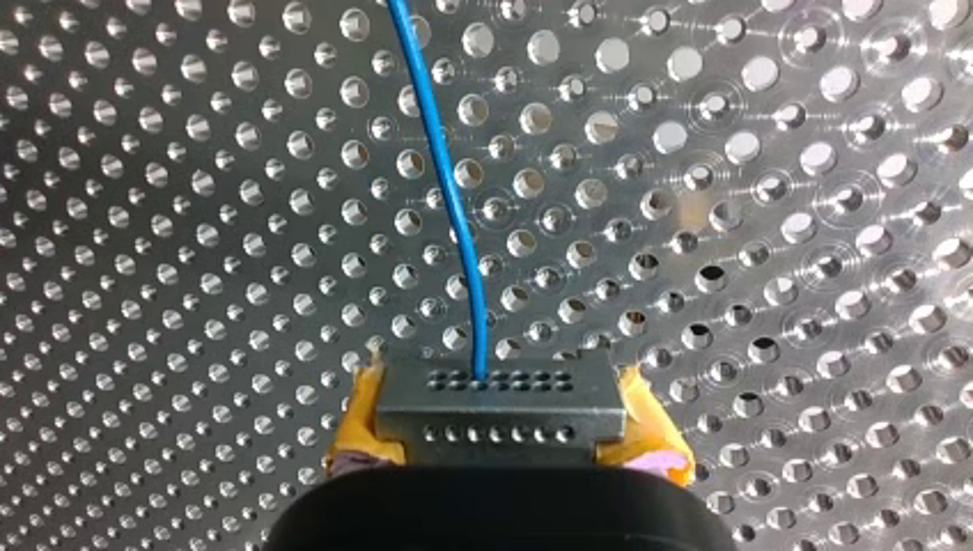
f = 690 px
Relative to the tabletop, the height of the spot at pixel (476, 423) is 0.115 metres.
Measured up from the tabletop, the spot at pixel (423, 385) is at 0.111 metres.
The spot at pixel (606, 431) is 0.110 metres above the tabletop.
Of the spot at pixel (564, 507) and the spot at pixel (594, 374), the spot at pixel (564, 507) is higher.
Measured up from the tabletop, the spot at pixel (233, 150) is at 0.000 metres.
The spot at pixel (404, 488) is 0.147 metres above the tabletop.
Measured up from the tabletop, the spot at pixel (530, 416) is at 0.113 metres.
